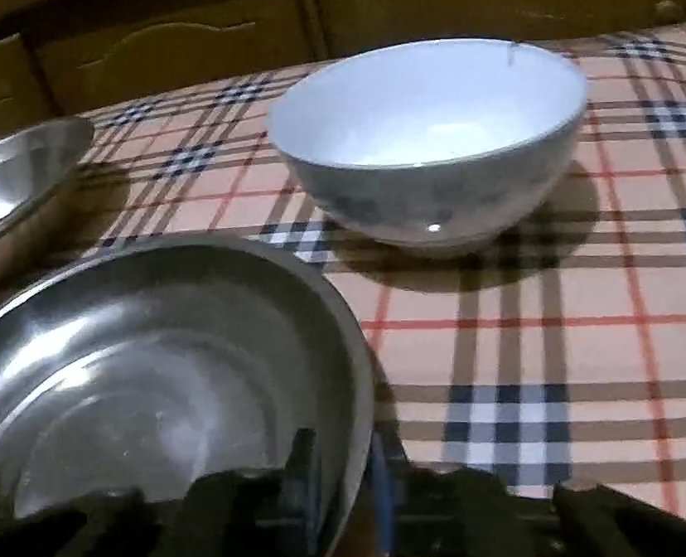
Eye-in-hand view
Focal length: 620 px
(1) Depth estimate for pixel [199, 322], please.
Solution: 8.4 inches
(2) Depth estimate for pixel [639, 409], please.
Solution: 6.9 inches
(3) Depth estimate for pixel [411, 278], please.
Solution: 9.7 inches
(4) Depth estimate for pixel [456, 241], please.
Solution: 8.6 inches
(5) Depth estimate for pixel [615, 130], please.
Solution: 11.7 inches
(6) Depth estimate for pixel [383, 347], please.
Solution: 8.7 inches
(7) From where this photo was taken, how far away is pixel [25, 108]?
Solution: 28.4 inches
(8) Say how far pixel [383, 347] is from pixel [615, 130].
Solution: 7.2 inches
